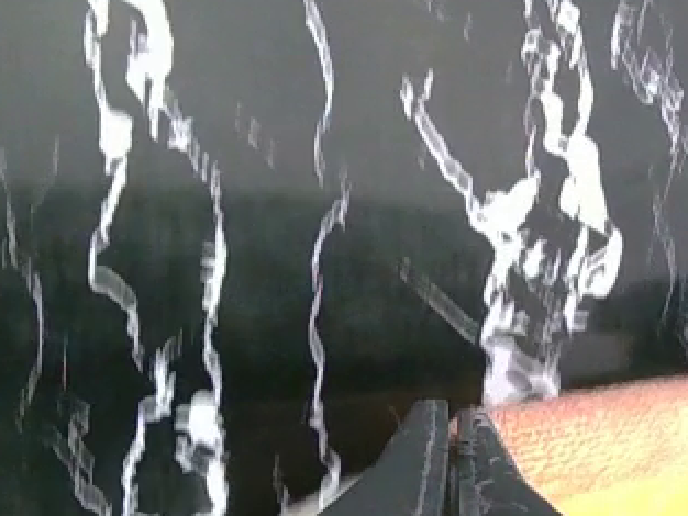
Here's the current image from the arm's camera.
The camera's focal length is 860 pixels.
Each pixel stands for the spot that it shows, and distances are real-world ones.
spatial distance the spot at (286, 47) to the spot at (495, 277) ... 0.086 metres
nearer the camera, the spot at (108, 110) or the spot at (495, 277) ... The spot at (108, 110)
additional distance the spot at (645, 198) beyond the spot at (286, 47) ... 0.048 metres
viewer distance to the spot at (238, 484) ... 0.209 metres
the spot at (480, 207) camera range ... 0.250 metres
depth to the spot at (394, 148) ... 0.241 metres
